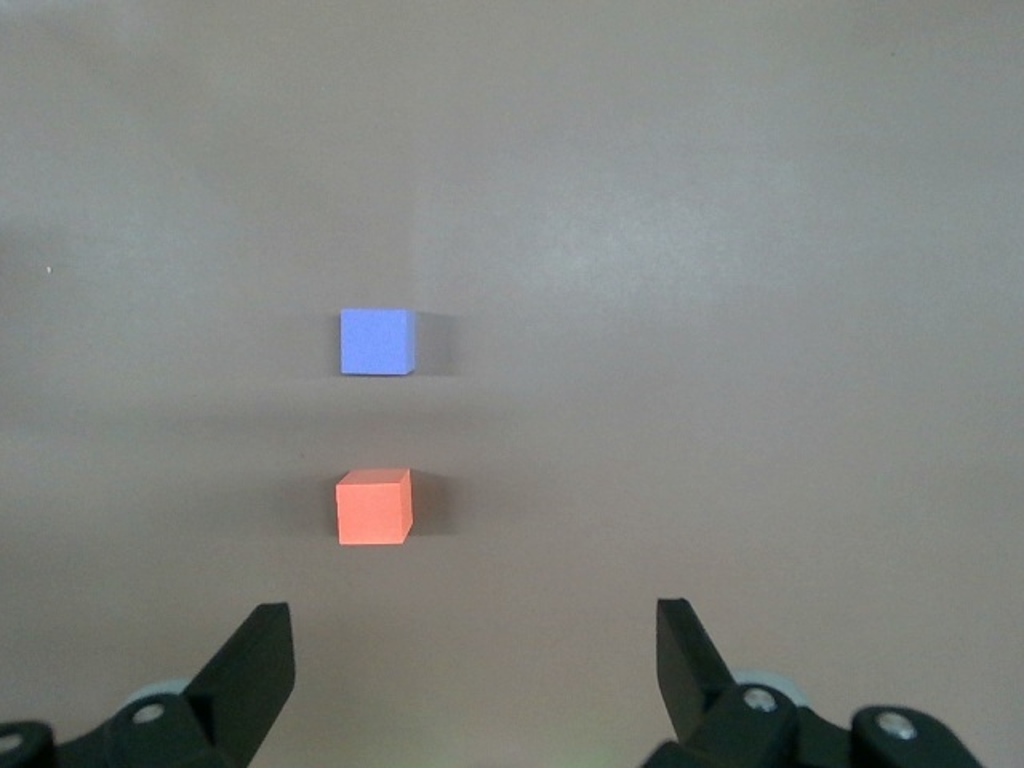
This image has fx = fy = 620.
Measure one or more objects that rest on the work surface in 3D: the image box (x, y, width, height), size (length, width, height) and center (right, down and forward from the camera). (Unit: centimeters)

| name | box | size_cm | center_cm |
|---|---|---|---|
| orange cube | [336, 469, 77, 77] | [6.8, 6.5, 6.2] | [-13.2, 11.6, 62.1] |

